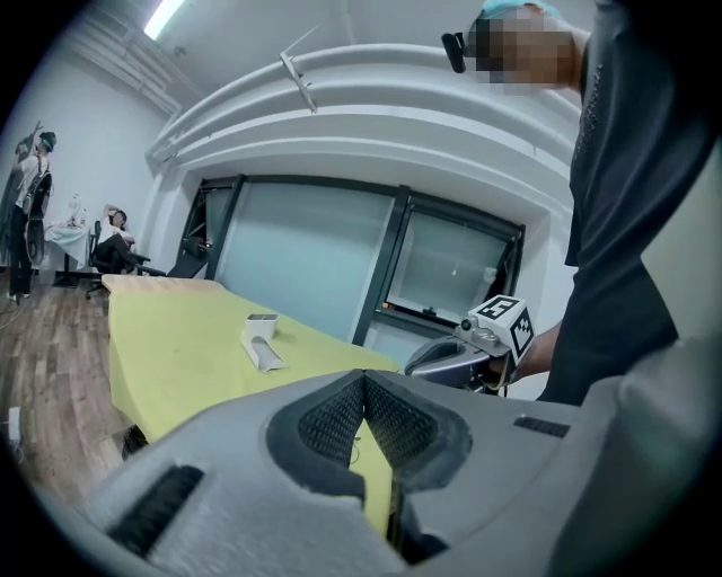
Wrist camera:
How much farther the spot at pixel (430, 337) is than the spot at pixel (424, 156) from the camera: 26.6 cm.
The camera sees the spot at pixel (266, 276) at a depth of 137.3 cm.
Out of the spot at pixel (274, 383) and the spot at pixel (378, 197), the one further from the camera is the spot at pixel (378, 197).
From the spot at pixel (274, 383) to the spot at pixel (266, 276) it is 120.0 cm.
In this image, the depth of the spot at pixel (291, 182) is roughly 131.4 cm.
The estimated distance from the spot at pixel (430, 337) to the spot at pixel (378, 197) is 107.9 cm.
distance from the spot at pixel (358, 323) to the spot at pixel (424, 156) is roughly 111.8 cm
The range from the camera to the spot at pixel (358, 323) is 111.2 cm.
